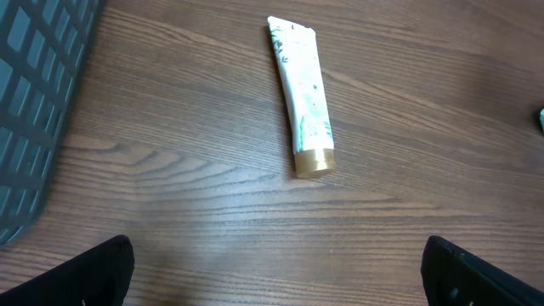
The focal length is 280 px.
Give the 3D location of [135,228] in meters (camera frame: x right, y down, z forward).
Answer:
(-0.147, 0.079, 0.292)

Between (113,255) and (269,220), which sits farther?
(269,220)

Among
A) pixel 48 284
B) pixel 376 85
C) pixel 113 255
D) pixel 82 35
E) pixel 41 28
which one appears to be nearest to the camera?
pixel 48 284

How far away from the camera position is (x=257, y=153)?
0.34m

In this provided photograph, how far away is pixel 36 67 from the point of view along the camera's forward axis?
207mm

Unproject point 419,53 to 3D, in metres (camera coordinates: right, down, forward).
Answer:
(0.237, -0.162, 0.444)

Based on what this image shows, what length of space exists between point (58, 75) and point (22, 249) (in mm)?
171

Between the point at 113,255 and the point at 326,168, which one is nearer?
the point at 113,255

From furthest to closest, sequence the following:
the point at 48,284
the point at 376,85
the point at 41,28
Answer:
the point at 376,85, the point at 41,28, the point at 48,284

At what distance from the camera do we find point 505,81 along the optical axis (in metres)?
0.48

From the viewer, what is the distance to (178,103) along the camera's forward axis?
0.33 metres

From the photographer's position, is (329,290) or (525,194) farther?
(525,194)

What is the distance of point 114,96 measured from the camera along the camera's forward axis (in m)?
0.31

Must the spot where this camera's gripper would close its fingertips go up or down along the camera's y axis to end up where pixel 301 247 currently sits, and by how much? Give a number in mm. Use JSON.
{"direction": "down", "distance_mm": 80}

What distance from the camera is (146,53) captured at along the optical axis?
33.2 centimetres

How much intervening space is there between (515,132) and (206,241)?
52.8 cm

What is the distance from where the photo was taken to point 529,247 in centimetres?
42.1

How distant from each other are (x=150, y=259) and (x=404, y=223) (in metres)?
0.32

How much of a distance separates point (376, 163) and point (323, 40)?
0.634 feet

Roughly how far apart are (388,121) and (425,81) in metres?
0.11

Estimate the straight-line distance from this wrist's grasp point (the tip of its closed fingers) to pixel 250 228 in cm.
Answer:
23.4

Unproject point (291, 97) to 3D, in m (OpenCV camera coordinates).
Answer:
(0.022, -0.067, 0.330)

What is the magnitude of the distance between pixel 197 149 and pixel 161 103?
69mm

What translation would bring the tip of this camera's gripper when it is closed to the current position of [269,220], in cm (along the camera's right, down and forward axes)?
(-0.3, 4.6, 23.5)

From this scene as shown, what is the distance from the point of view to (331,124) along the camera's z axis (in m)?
0.38

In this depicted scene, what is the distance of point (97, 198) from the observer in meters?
0.29

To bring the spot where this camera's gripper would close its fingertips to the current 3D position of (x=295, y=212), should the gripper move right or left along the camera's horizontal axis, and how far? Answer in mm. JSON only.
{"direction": "right", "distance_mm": 28}
